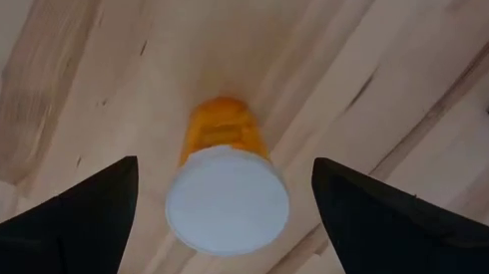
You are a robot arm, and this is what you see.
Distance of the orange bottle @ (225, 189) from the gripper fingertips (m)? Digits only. 0.006
